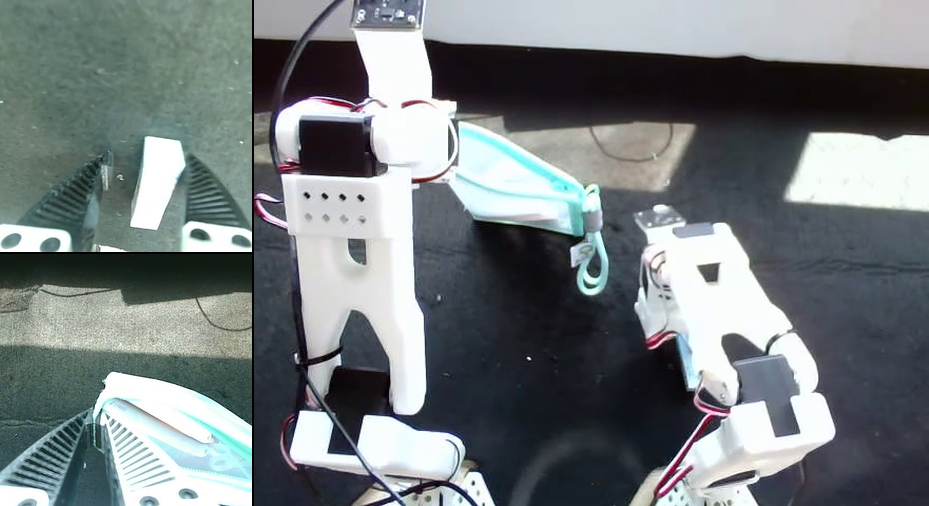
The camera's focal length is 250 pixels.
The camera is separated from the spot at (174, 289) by 283mm.
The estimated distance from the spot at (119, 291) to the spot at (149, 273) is 38mm.
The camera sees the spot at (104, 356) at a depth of 281mm.
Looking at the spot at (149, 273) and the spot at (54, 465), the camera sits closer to the spot at (54, 465).
